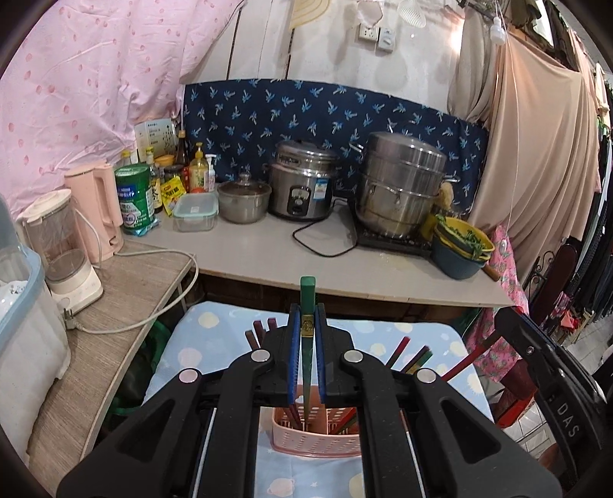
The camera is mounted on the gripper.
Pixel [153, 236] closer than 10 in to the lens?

no

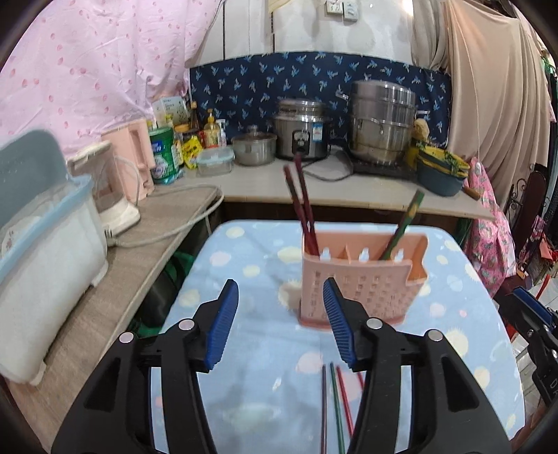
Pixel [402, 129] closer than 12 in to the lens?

no

